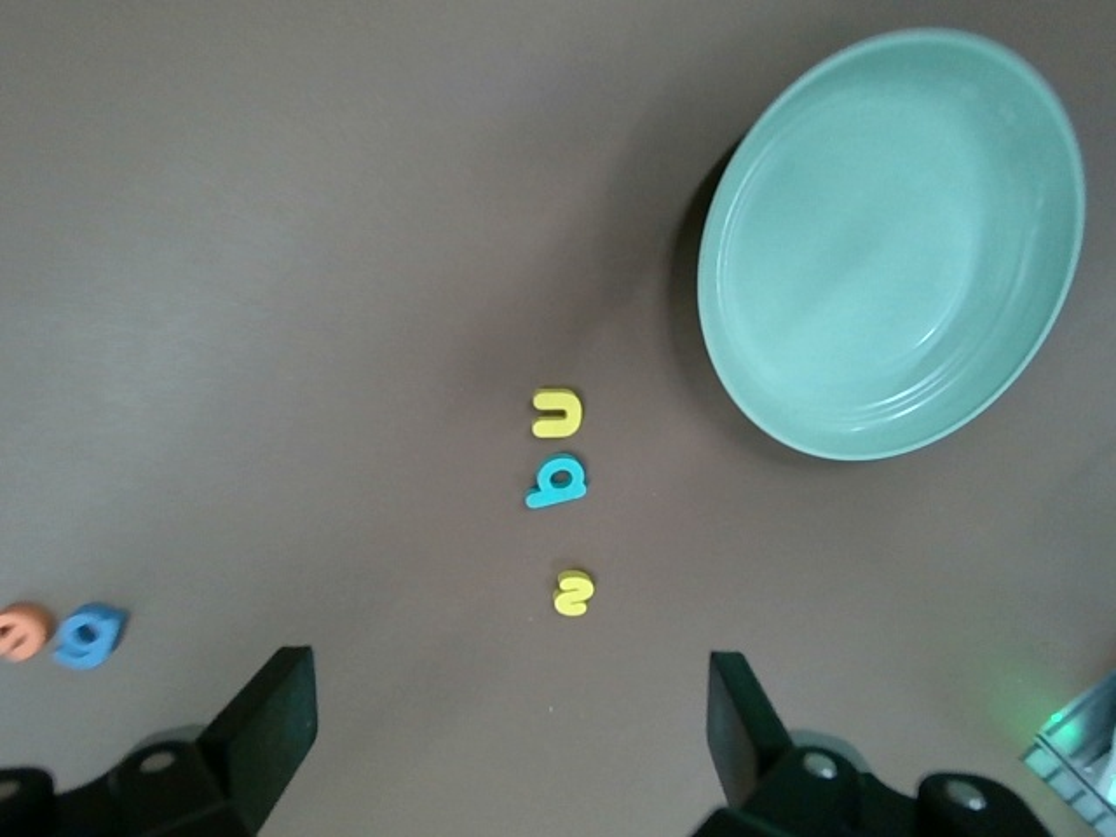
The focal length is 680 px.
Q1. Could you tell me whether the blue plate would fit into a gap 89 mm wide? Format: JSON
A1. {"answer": false}

